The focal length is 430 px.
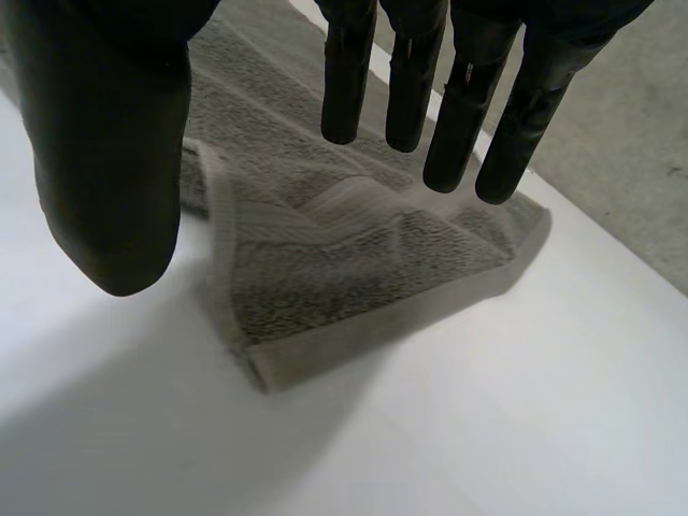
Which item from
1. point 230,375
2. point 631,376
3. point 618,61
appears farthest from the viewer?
point 618,61

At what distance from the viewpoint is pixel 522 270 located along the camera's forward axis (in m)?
0.334

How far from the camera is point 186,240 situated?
0.180 m

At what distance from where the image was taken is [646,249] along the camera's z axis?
0.572 meters

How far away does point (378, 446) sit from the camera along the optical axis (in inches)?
6.29

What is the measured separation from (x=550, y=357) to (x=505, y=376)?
0.059 metres

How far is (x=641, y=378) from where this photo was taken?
31.5 cm

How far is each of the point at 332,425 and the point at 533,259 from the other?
27.0 centimetres

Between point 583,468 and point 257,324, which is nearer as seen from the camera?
point 257,324

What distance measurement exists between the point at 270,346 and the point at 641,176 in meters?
0.587

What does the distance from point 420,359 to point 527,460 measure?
0.066 meters

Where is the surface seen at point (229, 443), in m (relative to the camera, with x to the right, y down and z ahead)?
(-0.035, 0.060, 0.134)

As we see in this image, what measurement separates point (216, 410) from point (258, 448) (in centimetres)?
1.9

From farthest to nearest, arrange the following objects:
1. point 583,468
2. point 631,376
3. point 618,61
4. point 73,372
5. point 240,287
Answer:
point 618,61 → point 631,376 → point 583,468 → point 240,287 → point 73,372

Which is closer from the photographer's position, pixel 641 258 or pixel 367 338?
pixel 367 338

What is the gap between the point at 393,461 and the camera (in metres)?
0.159

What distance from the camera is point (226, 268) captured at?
180 millimetres

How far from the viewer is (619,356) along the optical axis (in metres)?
0.322

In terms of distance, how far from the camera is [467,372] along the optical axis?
0.710ft

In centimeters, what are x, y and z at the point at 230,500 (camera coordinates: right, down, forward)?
(-3.2, 7.2, 12.3)

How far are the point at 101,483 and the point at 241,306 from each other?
0.247ft

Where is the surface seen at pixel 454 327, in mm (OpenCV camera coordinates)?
(63, 40, 235)

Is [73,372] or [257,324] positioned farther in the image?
[257,324]
